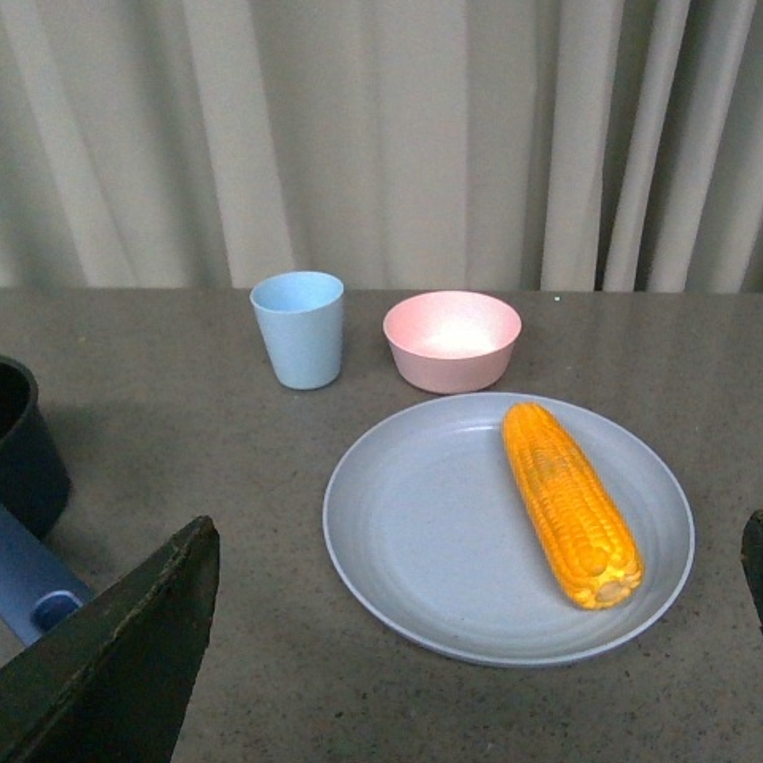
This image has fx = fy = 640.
required jaw opening for the corn at (593, 557) = 45 mm.
farther from lens, the corn at (593, 557) or the plate at (431, 539) = The plate.
distance from camera to the pot handle at (29, 587) = 271 mm.
